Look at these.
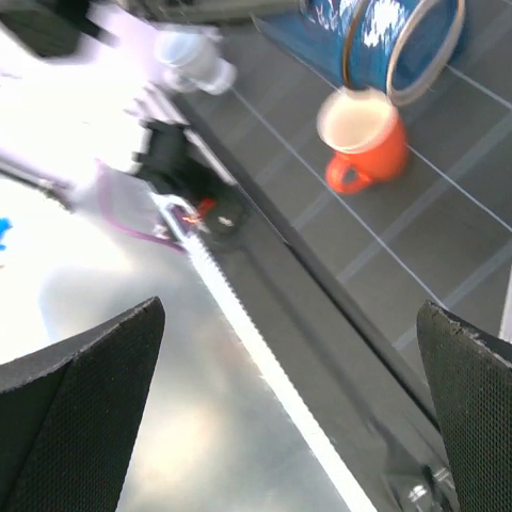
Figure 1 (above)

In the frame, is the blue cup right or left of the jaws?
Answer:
right
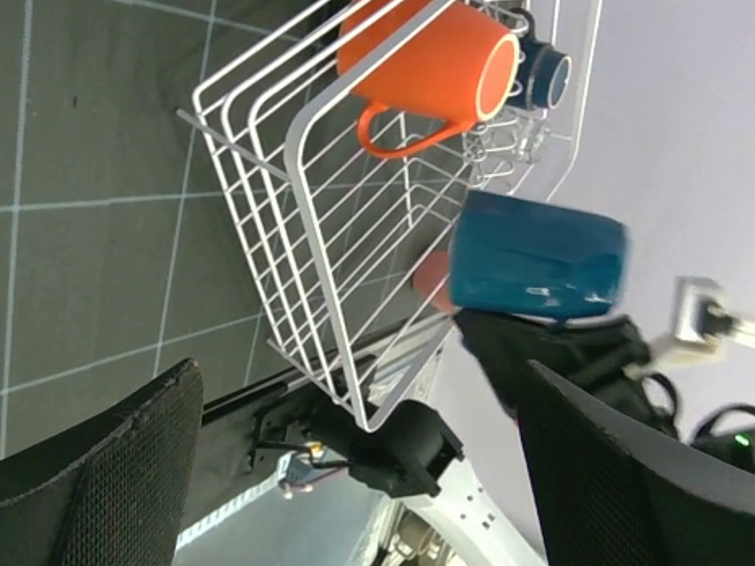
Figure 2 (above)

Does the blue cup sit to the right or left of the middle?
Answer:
right
